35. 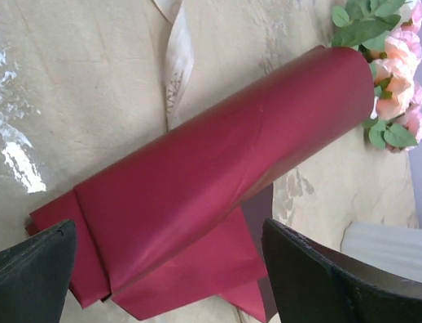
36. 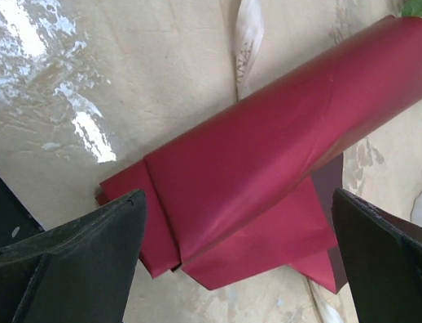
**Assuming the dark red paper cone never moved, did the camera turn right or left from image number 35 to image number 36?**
left

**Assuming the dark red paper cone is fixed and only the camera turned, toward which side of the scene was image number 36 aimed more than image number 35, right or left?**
left

